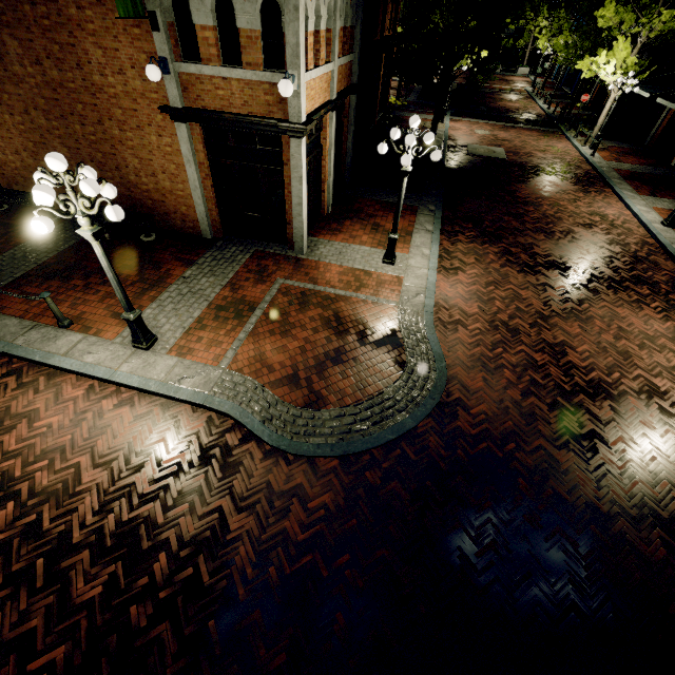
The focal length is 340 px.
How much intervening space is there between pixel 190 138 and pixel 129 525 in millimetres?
8656

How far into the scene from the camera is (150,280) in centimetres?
880

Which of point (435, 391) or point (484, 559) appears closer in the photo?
point (484, 559)

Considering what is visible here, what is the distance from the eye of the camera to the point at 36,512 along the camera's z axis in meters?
4.92

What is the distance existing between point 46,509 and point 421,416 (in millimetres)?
6104

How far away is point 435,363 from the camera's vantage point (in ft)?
24.1

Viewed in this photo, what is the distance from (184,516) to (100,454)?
189 centimetres

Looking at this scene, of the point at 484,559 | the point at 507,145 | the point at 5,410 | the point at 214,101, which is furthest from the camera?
the point at 507,145

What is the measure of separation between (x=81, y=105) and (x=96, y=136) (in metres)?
0.70

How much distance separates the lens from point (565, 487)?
5.60 metres

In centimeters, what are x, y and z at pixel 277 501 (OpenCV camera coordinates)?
(-92, 253, 520)

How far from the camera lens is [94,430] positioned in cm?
587

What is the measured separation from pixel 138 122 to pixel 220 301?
511 cm

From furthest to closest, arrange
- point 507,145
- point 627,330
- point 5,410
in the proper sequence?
point 507,145 > point 627,330 > point 5,410

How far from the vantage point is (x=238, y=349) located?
7.23 m

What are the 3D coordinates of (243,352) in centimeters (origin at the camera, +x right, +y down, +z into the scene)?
(-201, 32, 717)

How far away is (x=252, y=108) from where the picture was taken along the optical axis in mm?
7828

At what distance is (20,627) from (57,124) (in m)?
11.3

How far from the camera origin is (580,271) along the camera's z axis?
34.4 ft

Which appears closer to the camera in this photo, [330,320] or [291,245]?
[330,320]

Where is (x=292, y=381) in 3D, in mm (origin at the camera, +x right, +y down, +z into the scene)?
(-901, 880, 6785)

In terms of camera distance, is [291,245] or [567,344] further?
[291,245]

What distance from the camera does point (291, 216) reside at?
9.44 meters
